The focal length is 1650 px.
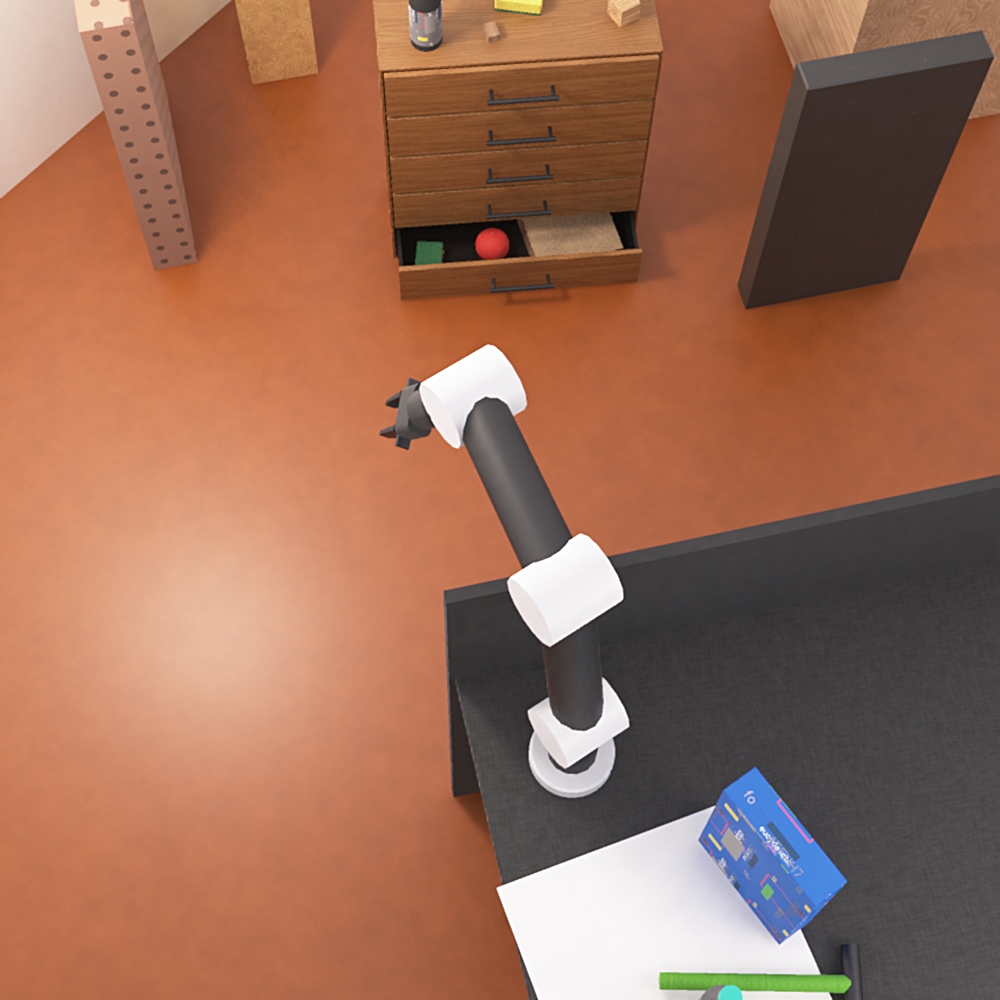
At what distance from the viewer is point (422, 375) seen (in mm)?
3609

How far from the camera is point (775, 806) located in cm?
221.0

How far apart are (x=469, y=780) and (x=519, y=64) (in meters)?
1.38

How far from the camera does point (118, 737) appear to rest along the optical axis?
3.25m

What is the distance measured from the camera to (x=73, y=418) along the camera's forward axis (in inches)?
139.78

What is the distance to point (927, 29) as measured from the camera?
3.58 metres

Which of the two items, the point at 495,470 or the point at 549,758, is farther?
the point at 549,758

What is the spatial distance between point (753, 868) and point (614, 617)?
0.43 m

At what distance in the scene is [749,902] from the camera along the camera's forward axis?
7.927 ft

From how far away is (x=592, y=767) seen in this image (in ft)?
8.14

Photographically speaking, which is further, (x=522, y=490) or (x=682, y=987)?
(x=682, y=987)

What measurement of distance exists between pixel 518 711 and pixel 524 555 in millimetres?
558

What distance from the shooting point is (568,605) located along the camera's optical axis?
2.00m

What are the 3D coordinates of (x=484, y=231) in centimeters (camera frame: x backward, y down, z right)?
(-368.9, -60.2, -3.5)

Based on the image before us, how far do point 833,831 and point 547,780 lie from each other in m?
0.44

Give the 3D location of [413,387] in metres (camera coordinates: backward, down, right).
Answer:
(-2.319, -0.159, -0.122)

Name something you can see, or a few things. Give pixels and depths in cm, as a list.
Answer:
- hammer (777, 981): 236.0 cm

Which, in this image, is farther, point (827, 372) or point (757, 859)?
point (827, 372)
